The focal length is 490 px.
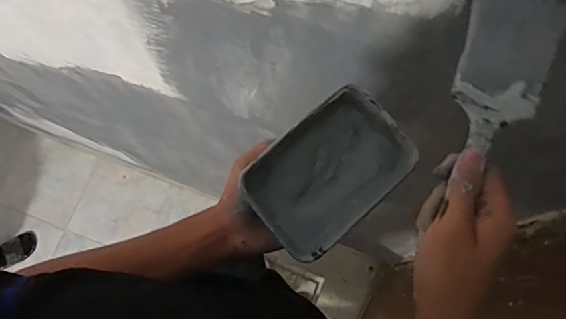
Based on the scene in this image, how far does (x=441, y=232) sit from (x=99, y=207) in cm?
255.1

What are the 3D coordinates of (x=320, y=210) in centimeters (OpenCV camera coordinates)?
(4.1, 5.5, 53.3)

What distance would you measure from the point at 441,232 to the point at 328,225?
180 millimetres

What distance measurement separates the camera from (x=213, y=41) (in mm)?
650

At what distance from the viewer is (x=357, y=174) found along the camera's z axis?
540 mm

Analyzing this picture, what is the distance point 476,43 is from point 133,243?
37.7 cm

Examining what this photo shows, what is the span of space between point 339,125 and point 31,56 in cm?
88.8

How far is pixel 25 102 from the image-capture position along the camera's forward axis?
5.920 ft

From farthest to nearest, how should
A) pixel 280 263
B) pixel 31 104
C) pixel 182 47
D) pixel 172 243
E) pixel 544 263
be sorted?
pixel 31 104 → pixel 280 263 → pixel 544 263 → pixel 182 47 → pixel 172 243

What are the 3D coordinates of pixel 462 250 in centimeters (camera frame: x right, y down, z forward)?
(13.0, 6.6, 35.6)

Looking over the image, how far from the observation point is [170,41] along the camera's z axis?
726mm

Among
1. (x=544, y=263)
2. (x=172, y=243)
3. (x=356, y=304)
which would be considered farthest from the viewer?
(x=356, y=304)

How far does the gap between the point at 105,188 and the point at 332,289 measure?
1311 mm

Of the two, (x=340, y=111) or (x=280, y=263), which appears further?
(x=280, y=263)

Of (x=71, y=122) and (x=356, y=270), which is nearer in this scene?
(x=71, y=122)

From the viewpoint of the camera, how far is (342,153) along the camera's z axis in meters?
0.545

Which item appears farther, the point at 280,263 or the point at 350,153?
the point at 280,263

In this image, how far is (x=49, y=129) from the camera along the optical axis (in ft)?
7.460

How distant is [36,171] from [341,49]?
8.252 ft

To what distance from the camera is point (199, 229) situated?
0.525 m

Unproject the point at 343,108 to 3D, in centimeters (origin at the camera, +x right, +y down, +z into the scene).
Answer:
(6.7, -5.7, 54.6)

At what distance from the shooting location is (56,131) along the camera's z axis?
2.304m

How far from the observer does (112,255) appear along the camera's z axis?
1.652 ft
